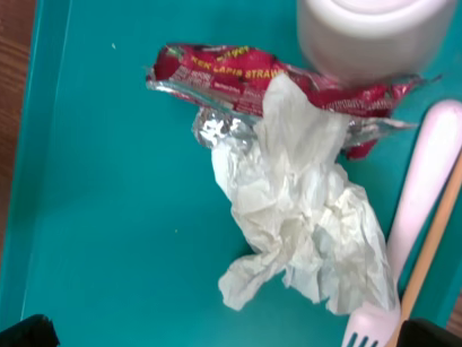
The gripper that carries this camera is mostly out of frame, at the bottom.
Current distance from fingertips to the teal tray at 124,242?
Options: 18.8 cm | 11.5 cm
18.8 cm
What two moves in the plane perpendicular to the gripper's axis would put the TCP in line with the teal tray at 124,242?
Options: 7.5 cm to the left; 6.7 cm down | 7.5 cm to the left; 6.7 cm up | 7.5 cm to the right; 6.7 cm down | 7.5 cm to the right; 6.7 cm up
7.5 cm to the left; 6.7 cm down
